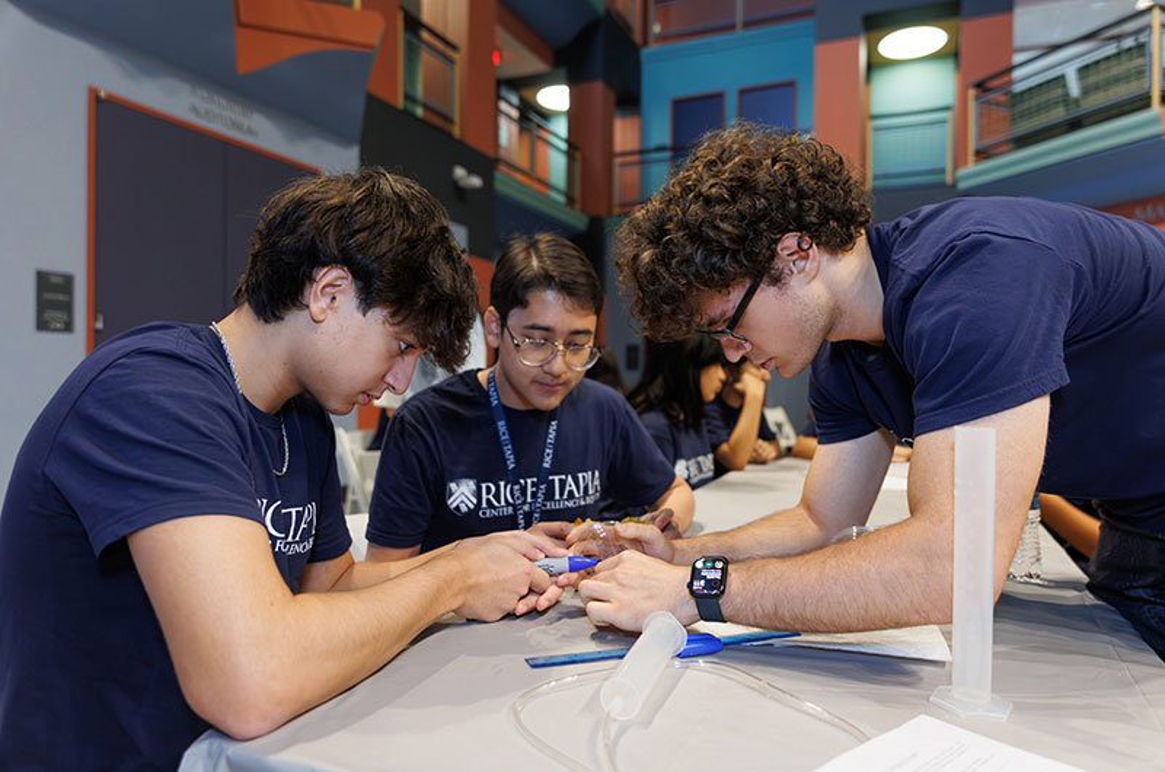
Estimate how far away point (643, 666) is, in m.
0.864
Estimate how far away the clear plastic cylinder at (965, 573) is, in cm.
82.2
